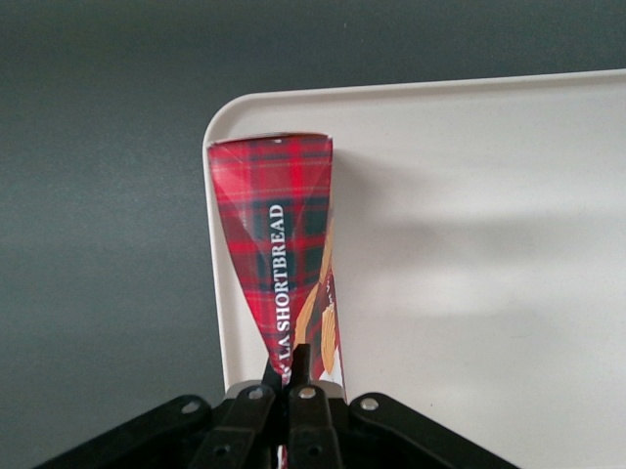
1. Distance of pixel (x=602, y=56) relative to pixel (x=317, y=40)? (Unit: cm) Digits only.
17.1
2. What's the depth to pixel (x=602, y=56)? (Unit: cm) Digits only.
22.7
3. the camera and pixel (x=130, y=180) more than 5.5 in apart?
yes
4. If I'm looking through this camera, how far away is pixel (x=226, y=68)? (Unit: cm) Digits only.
23.2
